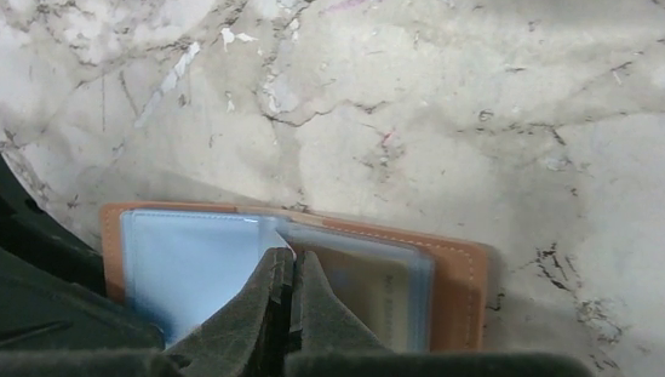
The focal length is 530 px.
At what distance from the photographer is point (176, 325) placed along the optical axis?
0.211 meters

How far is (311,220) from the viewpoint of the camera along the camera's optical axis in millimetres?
191

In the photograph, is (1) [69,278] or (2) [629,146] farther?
(1) [69,278]

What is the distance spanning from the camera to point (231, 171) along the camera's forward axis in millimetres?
216

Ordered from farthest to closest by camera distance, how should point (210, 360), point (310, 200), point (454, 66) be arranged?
1. point (310, 200)
2. point (454, 66)
3. point (210, 360)

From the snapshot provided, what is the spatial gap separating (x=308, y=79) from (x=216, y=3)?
2.30 inches

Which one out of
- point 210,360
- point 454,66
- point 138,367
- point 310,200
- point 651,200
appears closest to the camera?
point 138,367

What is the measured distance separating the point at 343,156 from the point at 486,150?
0.050m

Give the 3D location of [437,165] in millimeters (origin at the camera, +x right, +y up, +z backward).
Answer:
(32, 7, -163)

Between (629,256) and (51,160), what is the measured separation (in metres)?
0.301

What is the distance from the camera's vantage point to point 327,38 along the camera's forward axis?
18.3 cm

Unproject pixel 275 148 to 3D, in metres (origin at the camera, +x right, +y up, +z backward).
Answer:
(-0.022, 0.015, -0.201)

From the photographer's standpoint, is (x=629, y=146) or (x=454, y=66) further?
(x=454, y=66)

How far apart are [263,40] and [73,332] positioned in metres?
0.130

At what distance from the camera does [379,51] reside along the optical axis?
0.562ft

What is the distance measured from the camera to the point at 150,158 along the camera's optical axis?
0.816 ft

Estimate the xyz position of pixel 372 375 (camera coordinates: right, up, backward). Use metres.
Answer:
(0.002, -0.012, -0.033)

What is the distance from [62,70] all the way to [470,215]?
24.6 centimetres

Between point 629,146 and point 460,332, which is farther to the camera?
point 460,332

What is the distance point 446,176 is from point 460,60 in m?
0.035

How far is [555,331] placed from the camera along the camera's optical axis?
0.147 m

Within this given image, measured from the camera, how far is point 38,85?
0.309m

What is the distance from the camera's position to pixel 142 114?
9.85 inches
